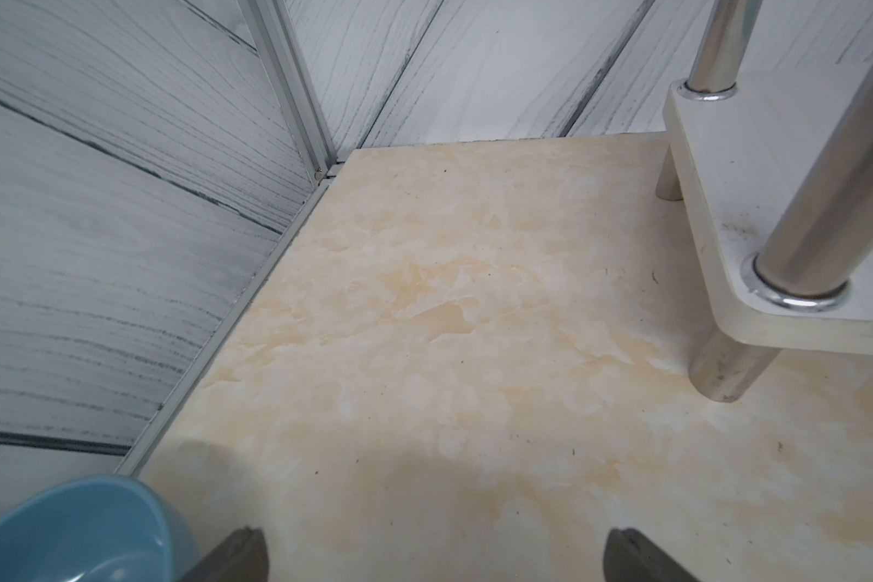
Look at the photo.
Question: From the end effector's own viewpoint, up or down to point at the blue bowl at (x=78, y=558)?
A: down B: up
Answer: A: down

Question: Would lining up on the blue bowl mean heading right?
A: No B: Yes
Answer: A: No

